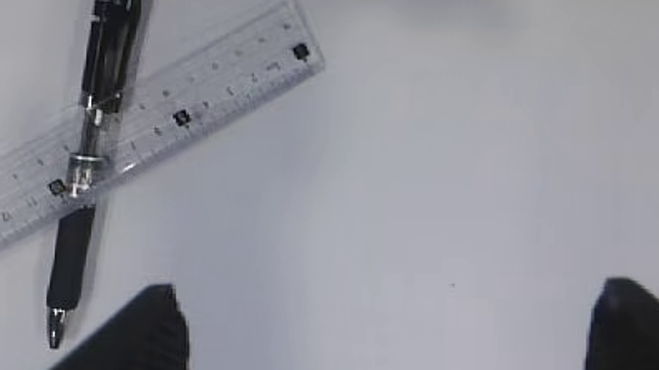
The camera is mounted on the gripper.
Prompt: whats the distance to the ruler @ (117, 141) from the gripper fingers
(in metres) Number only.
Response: 0.206

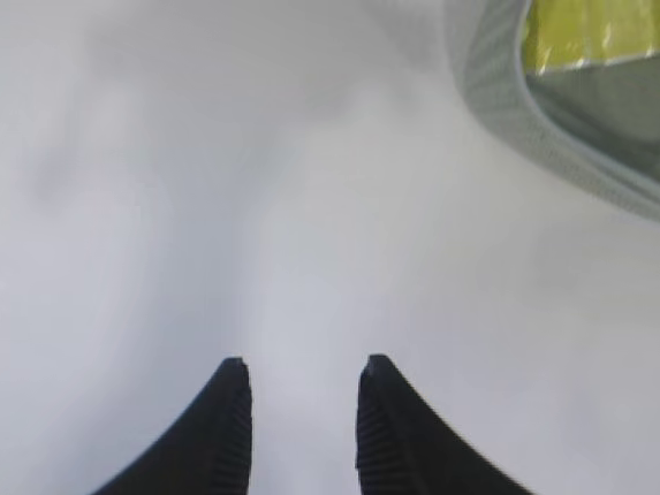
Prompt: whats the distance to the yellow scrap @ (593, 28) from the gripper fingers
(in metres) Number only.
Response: 0.252

